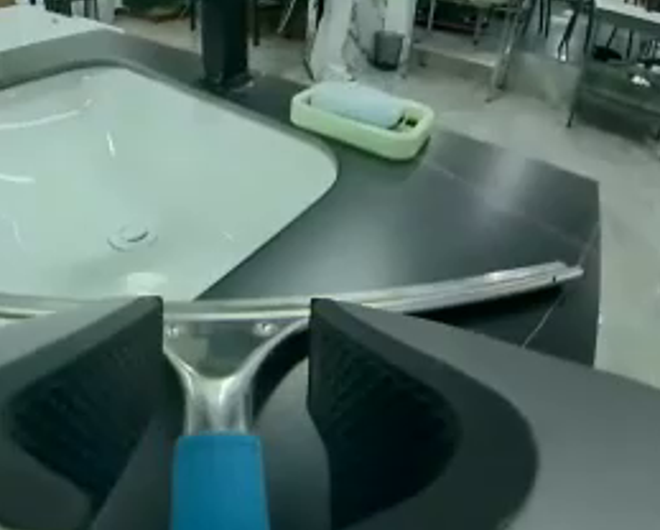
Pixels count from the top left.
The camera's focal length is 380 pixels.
What's the distance from my viewpoint to the spot at pixel 513,67 in feet? Leave out the unit.
8.4
blade visible? Reply YES or NO.
YES
Tell me how far into the scene the spot at pixel 85,95 sits, measured from the camera. (in feet) Leave out the unit.
1.2
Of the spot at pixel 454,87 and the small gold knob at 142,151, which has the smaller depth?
not visible
